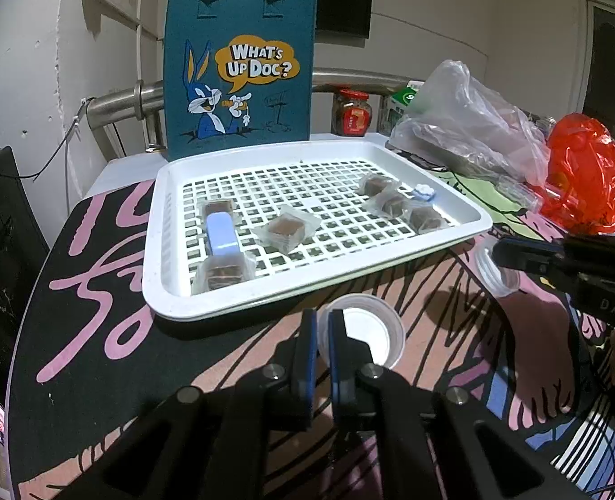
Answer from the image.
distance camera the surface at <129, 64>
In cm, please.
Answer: 58.4
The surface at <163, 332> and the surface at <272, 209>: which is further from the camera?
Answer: surface at <272, 209>
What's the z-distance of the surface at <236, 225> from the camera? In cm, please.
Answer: 24.6
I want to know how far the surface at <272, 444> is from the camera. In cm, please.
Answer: 11.6
